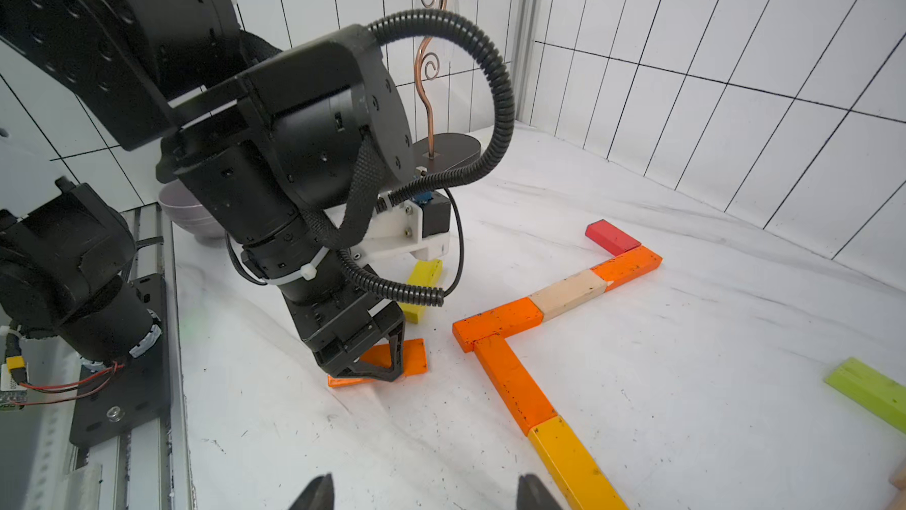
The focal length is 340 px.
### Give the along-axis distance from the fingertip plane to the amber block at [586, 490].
It's 95 mm.

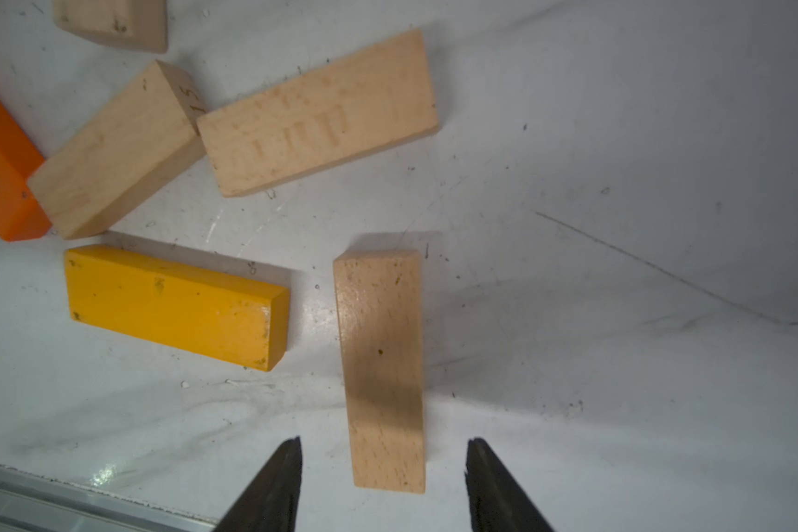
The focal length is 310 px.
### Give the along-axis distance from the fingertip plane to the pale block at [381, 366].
It's 23 mm.

